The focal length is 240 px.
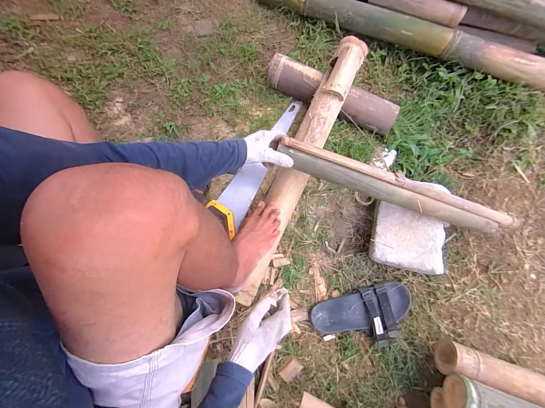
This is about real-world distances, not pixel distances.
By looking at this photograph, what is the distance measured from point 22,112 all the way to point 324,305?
0.785 m

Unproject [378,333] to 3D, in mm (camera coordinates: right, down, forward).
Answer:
(280, 342, 633)

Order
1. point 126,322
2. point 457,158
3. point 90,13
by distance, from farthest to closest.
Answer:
1. point 90,13
2. point 457,158
3. point 126,322

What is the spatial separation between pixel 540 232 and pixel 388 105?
559 millimetres

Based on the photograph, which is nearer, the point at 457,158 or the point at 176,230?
the point at 176,230

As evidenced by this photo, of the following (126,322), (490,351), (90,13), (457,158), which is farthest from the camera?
(90,13)

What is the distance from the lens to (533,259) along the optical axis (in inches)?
25.59

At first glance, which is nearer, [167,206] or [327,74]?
[167,206]

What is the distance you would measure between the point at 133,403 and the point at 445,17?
1241 mm

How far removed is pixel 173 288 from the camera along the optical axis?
249mm

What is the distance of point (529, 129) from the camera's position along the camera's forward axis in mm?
759

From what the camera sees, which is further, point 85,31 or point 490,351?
point 85,31

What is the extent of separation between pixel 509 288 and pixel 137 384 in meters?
0.861

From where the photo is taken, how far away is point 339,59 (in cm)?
70.3

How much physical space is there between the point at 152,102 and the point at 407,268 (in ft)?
3.169

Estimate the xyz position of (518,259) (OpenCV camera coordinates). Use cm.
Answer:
(66.8, 15.1, 65.3)

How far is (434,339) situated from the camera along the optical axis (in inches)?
24.53

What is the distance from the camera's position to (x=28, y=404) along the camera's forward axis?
0.143 meters

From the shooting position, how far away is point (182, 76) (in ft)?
2.784

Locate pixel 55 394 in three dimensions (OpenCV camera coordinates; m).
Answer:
(-0.140, 0.123, 0.155)

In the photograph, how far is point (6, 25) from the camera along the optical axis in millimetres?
828

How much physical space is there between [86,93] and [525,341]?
1.460 metres

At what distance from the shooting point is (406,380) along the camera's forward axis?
0.610 meters
